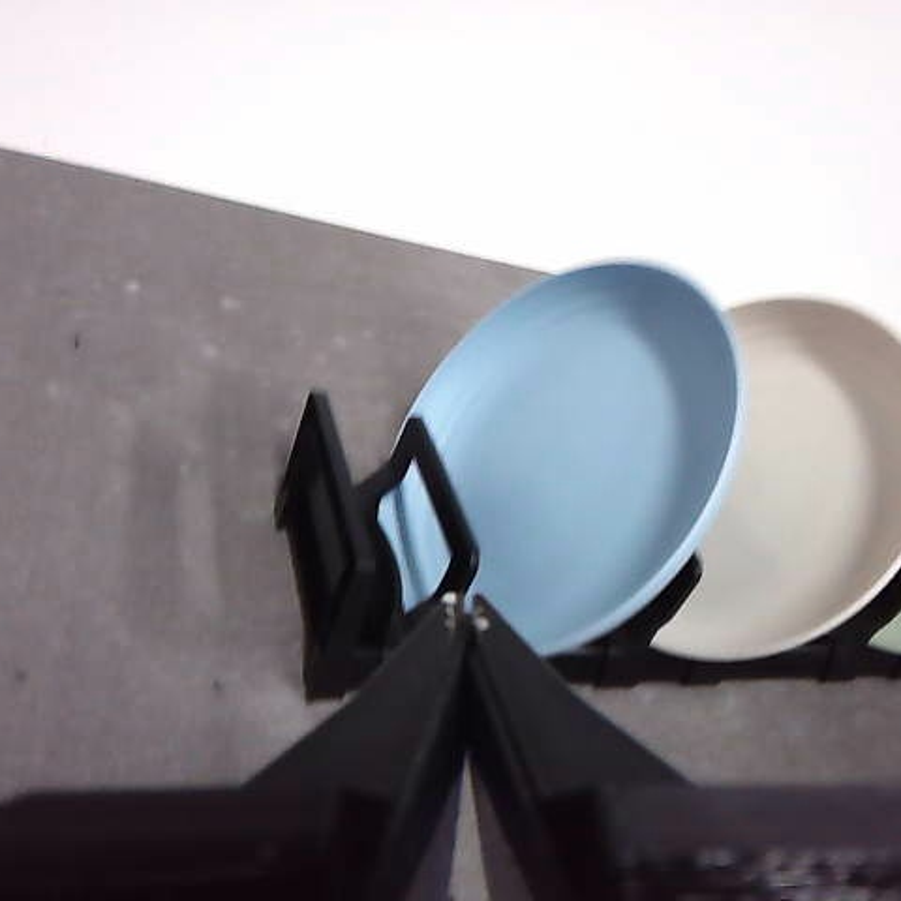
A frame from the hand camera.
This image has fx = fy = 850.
In the direction the gripper is pointing, would moving 31 cm take the fingertips beyond the rack at pixel column 344, row 564? (Y/N) Answer: Y.
quick one: does the plate at pixel column 836, row 479 move right or left to get to the rack at pixel column 344, row 564? Answer: Left.
Moving 60 cm along the pointing direction, do the gripper's fingertips overshoot the plate at pixel column 836, row 479? (Y/N) Answer: Y.
